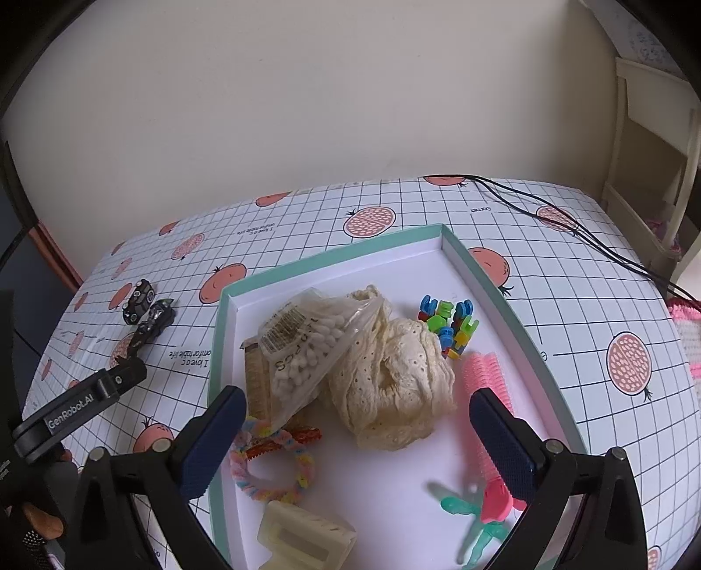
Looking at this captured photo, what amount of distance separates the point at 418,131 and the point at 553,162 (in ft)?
0.825

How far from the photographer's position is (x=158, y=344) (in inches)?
10.29

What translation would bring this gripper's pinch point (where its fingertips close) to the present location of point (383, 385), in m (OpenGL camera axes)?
(0.015, -0.007, -0.022)

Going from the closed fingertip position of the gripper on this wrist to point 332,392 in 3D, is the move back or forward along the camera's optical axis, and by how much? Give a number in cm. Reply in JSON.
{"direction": "forward", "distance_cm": 2.2}

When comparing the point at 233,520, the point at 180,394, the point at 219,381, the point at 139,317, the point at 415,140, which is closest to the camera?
the point at 233,520

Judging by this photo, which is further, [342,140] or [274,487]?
[342,140]

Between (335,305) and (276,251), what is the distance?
197mm

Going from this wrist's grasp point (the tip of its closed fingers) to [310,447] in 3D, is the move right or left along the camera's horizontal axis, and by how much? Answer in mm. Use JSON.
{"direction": "left", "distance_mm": 31}

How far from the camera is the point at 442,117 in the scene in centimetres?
32.5

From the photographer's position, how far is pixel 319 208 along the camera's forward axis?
1.211 ft

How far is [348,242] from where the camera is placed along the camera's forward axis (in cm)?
30.3

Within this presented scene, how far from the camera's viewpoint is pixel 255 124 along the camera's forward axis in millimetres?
363

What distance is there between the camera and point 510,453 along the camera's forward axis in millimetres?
66

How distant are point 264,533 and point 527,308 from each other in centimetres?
25.8

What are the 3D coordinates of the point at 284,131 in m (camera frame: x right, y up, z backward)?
(-0.120, 0.300, -0.371)

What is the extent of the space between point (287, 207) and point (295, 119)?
15.7 centimetres

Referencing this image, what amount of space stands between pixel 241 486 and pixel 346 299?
152mm

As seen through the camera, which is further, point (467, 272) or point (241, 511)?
point (467, 272)

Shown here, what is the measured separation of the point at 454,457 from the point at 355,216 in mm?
295

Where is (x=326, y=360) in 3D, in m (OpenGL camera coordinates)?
(-0.016, -0.027, -0.142)

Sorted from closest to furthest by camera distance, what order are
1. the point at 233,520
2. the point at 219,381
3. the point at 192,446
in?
the point at 192,446 → the point at 233,520 → the point at 219,381

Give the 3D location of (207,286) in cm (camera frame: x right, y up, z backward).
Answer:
(-19.0, 2.9, -30.7)

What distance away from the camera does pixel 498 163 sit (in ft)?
1.181

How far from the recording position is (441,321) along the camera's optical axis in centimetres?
16.4

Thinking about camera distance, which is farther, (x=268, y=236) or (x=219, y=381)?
(x=268, y=236)

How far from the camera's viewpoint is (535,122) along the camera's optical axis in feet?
0.940

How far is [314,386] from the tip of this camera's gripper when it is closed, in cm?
2.6
